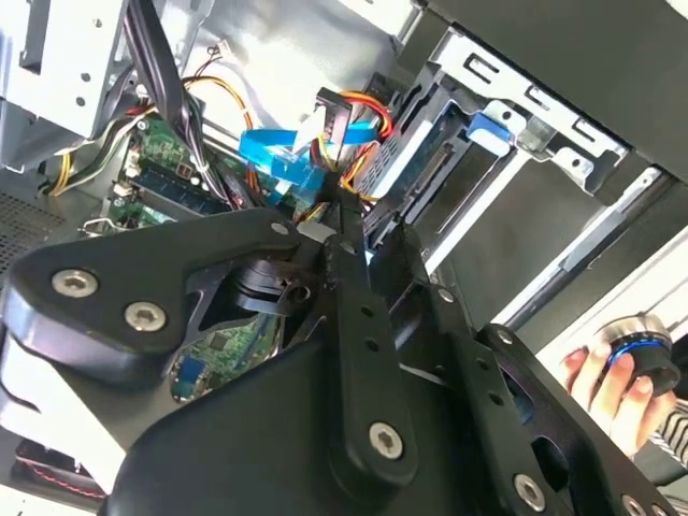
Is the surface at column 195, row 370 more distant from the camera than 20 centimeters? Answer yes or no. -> Yes.
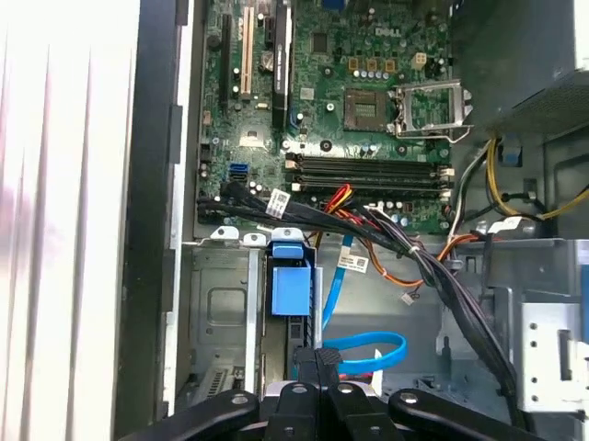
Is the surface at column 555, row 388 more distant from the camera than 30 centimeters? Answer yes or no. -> No.
